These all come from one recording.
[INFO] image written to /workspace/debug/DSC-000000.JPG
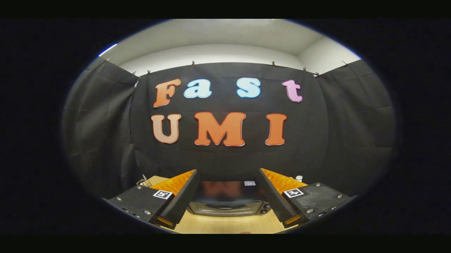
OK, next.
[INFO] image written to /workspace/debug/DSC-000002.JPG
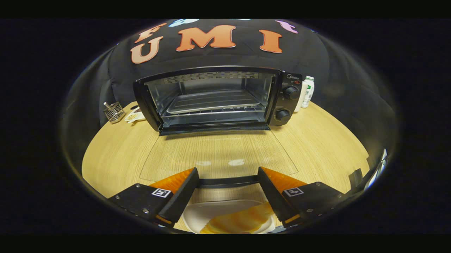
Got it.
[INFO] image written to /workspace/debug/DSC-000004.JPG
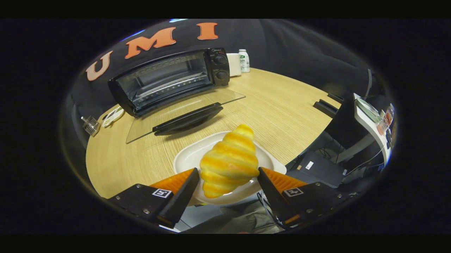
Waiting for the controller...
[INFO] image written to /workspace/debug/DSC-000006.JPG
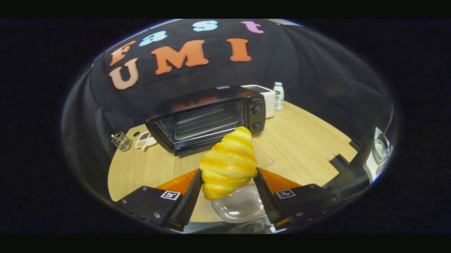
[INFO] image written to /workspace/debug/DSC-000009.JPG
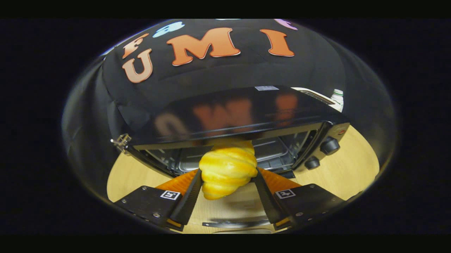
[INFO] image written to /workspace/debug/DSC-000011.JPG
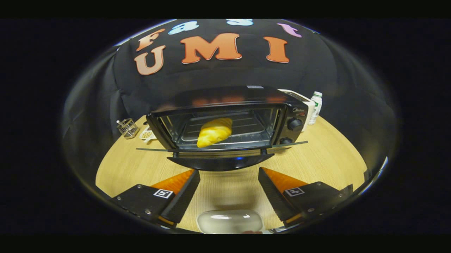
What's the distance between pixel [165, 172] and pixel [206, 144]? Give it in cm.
approximately 16.3 centimetres

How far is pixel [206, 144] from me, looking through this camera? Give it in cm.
approximately 24.7 centimetres

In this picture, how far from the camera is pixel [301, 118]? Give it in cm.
approximately 21.7 centimetres

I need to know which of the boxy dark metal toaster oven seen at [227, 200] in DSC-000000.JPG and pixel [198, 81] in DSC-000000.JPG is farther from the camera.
pixel [198, 81] in DSC-000000.JPG

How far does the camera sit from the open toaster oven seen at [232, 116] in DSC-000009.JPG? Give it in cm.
approximately 15.7 centimetres

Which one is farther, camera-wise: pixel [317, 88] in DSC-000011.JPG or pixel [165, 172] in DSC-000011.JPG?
pixel [317, 88] in DSC-000011.JPG

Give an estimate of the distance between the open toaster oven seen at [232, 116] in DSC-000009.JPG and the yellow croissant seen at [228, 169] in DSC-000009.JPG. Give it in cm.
approximately 8.0 centimetres

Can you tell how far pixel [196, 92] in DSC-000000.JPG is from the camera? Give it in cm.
approximately 86.0 centimetres

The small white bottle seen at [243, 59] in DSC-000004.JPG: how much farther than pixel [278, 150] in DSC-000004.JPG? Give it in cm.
approximately 30.2 centimetres

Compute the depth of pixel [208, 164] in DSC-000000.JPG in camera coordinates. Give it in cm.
approximately 86.9 centimetres

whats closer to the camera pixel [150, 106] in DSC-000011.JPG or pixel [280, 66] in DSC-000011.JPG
pixel [280, 66] in DSC-000011.JPG

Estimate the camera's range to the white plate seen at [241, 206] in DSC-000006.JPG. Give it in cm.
approximately 21.0 centimetres

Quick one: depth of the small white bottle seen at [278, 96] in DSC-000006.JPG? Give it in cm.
approximately 53.8 centimetres

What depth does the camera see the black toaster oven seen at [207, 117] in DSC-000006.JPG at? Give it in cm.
approximately 48.3 centimetres

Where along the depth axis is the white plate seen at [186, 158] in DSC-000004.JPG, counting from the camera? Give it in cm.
approximately 18.6 centimetres

